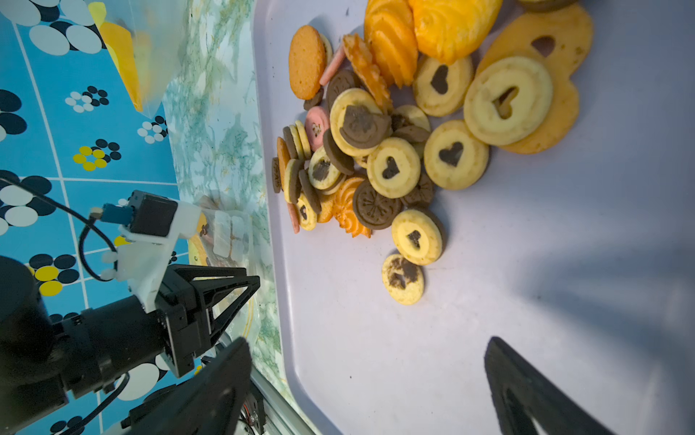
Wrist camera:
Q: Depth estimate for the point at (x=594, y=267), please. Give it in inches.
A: The depth is 3.8 inches.
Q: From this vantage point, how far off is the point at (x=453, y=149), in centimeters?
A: Close to 11.5 centimeters.
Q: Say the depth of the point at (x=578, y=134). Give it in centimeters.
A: Close to 9.4 centimeters.
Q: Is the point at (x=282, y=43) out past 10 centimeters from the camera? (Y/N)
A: Y.
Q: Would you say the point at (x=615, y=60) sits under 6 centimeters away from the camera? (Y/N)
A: N.
